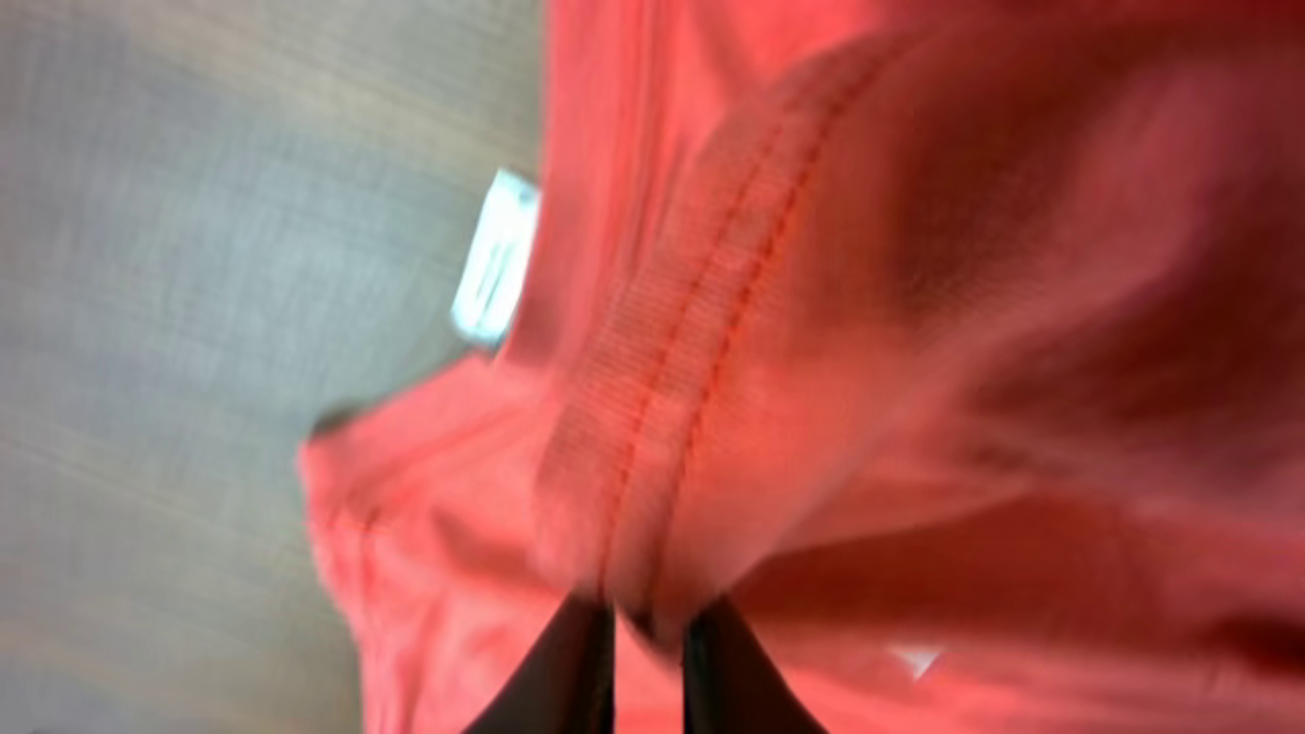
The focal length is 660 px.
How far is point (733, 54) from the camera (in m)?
0.115
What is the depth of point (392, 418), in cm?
16.9
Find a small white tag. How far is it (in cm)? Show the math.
Position in the image: (492, 284)
Edge pixels: (469, 250), (527, 268)
Apparent span = sqrt((527 - 469)**2 + (268 - 250)**2) = 61 px
Real span ~ 1.3 cm
Depth = focal length * real span / apparent span = 660 * 1.3 / 61 = 14.1 cm
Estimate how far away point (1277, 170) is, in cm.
11.3
